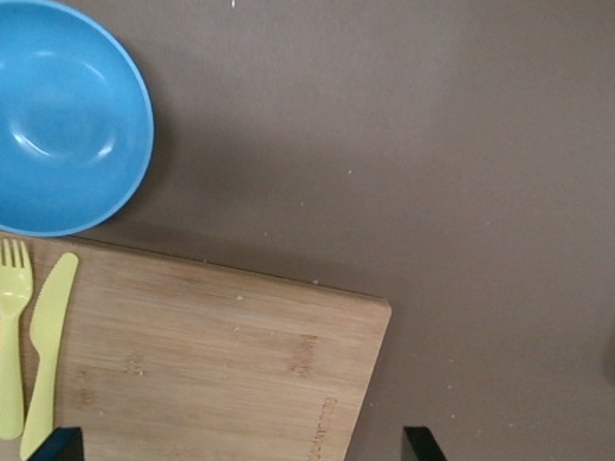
(1) If I drew a straight line from the board located at (190, 410) to the surface at (39, 78), how long would it be? (Use "skip" if it's out of view.)
Solution: ~10.1in
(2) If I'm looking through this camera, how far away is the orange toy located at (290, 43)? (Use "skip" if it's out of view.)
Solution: skip
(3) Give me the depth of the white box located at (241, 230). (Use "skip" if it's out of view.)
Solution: skip
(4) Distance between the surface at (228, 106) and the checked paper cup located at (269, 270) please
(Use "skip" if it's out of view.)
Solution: skip
